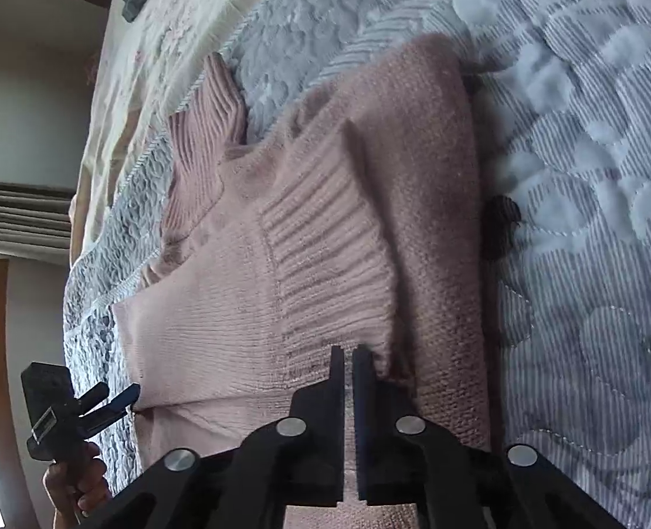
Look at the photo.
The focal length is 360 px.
<question>Tell me the distance from the viewpoint to pixel x=132, y=12. Tell me briefly.</question>
<answer>About 30.2 in.</answer>
<question>Would you say pixel x=571, y=134 lies more than 8 in from where the camera is? (Y/N)</question>
<answer>N</answer>
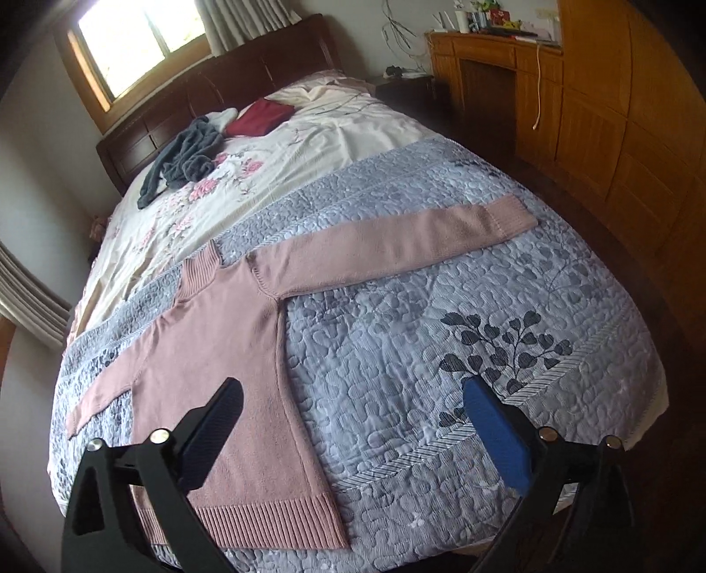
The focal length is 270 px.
<question>Tell me the distance from the viewpoint to pixel x=477, y=316. Tell me briefly.</question>
<answer>About 12.7 in.</answer>
<question>Would you say pixel x=148, y=179 lies more than 20 in from where the camera is? (Y/N)</question>
<answer>Y</answer>
